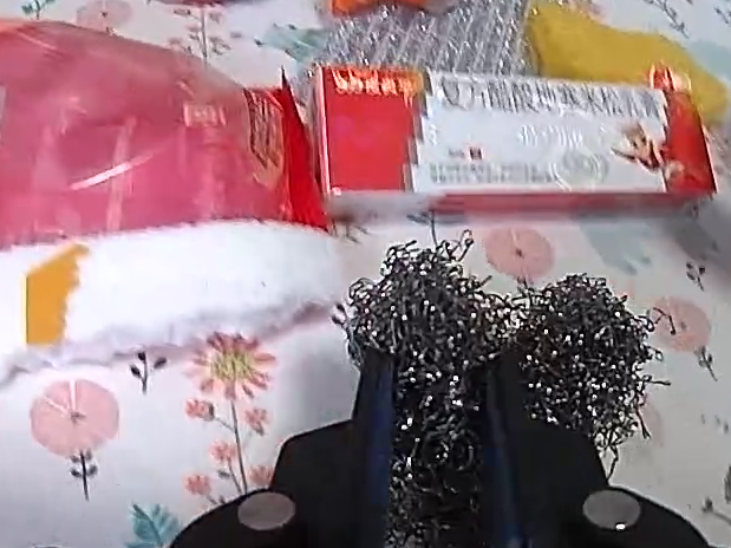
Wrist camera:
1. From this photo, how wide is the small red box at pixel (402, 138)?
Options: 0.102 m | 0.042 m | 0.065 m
0.042 m
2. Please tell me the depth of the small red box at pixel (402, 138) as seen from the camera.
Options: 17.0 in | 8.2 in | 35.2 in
8.2 in
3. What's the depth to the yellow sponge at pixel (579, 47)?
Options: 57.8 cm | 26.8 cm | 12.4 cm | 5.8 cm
26.8 cm
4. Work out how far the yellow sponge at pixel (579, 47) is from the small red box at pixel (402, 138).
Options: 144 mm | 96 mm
96 mm
